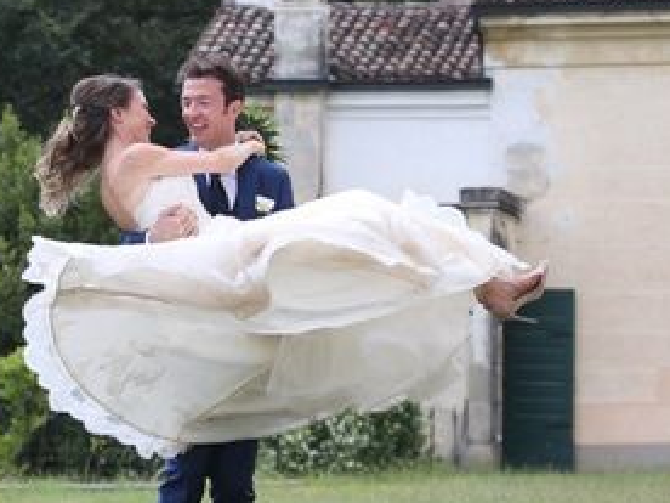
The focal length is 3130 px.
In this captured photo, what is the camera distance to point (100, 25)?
53.0m

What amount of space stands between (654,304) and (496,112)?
271 cm

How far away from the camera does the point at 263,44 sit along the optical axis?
36.4 m

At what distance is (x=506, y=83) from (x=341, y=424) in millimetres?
4912

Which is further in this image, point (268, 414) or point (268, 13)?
point (268, 13)

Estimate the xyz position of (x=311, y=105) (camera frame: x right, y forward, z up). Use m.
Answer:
(-0.26, 34.87, 1.62)

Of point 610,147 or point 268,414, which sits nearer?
point 268,414

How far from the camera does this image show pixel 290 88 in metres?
34.9

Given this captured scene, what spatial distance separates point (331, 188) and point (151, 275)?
2484 centimetres

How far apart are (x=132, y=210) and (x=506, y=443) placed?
2353 cm

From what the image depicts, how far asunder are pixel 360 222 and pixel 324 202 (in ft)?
0.51

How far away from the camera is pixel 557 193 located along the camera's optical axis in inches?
1349

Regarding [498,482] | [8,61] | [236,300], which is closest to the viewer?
[236,300]

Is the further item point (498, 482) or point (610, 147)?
point (610, 147)

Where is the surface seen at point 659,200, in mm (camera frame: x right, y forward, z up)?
(3505, 34061, 554)

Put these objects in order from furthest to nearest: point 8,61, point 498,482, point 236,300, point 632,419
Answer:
point 8,61, point 632,419, point 498,482, point 236,300

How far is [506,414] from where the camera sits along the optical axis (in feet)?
111

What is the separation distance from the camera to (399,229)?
10334 mm

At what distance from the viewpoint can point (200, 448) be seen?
34.0ft

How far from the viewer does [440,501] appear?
906 inches

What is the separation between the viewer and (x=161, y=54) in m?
52.6

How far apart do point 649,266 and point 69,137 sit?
23763mm

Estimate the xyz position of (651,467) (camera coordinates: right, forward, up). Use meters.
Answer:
(3.35, 33.35, -2.28)
